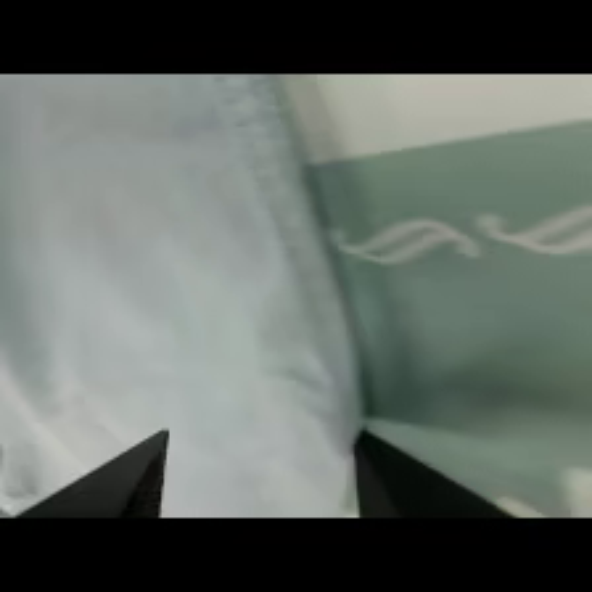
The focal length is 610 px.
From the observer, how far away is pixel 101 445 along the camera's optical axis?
0.27 meters

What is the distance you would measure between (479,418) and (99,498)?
9.6 centimetres

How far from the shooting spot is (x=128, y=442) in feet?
0.85

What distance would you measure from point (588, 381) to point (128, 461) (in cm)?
11.5

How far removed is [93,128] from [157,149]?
0.072ft

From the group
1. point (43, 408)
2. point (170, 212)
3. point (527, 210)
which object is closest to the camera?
point (527, 210)

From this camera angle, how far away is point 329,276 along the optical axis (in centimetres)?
15.7

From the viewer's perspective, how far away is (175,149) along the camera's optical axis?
0.16 meters

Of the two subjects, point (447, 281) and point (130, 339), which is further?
point (130, 339)

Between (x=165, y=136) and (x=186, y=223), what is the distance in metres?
0.03

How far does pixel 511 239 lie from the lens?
0.419ft

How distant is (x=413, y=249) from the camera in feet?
0.46

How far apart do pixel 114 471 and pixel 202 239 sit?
6.8cm

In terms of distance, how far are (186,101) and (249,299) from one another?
0.06 metres

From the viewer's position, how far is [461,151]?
0.12 m

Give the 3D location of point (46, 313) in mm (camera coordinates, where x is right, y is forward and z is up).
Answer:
(-83, 238, 6)

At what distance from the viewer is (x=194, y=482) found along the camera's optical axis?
0.24 meters

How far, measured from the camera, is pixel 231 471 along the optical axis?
22.7 centimetres

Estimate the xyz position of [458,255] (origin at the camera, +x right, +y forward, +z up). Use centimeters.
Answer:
(4.5, 13.6, 1.7)

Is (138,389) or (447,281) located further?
(138,389)

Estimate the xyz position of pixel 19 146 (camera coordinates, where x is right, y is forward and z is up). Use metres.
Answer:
(-0.075, 0.191, 0.057)

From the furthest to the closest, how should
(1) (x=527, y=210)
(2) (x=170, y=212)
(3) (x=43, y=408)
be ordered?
(3) (x=43, y=408) → (2) (x=170, y=212) → (1) (x=527, y=210)
